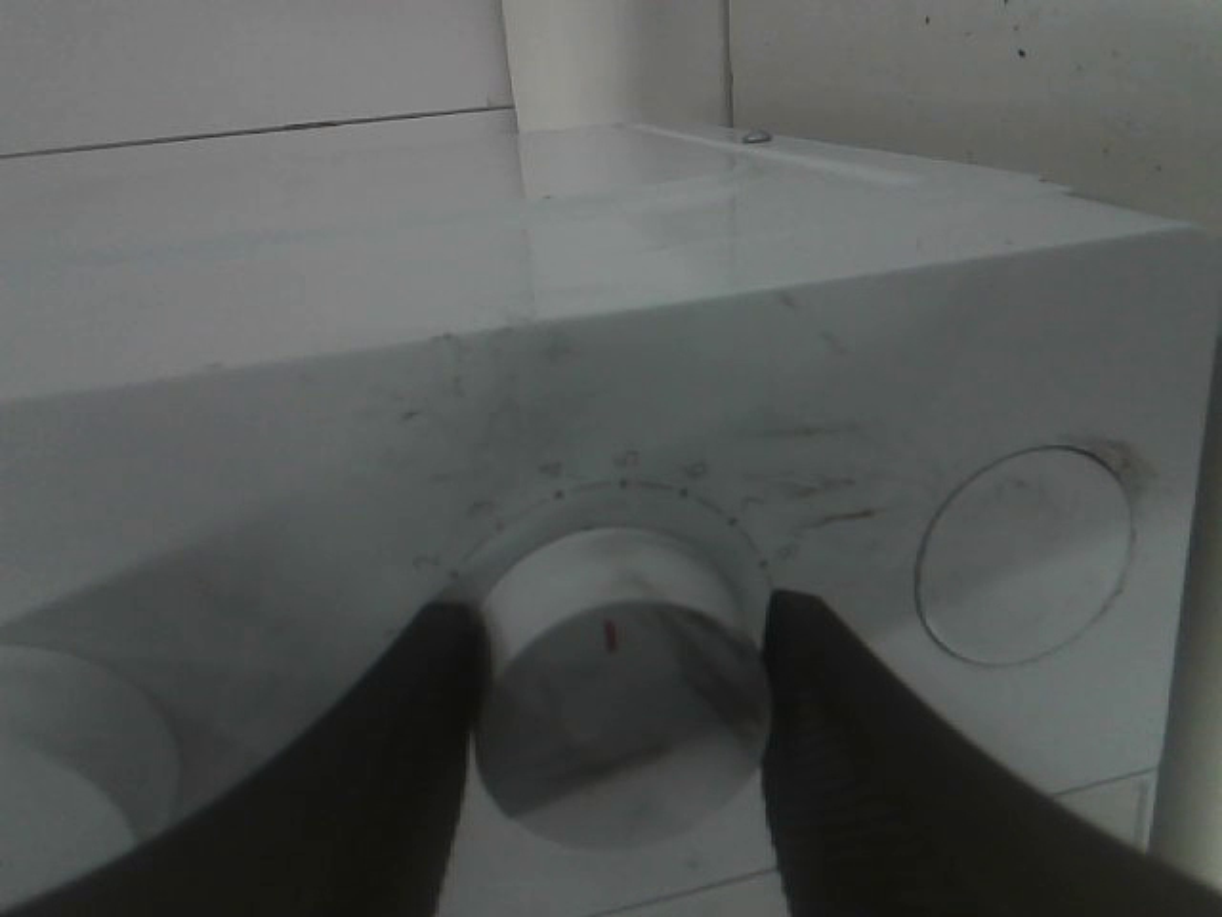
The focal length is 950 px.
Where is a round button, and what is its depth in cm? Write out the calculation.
Location: (1022, 554)
Endpoints: (930, 637), (1119, 474)
Size in the image = √((1119 − 930)² + (637 − 474)²) = 250 px
Real size ≈ 3.6 cm
Distance = focal length × real size / size in the image = 950 × 3.6 / 250 = 13.7 cm
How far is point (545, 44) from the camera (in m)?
0.74
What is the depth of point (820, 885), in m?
0.09
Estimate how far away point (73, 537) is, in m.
0.11
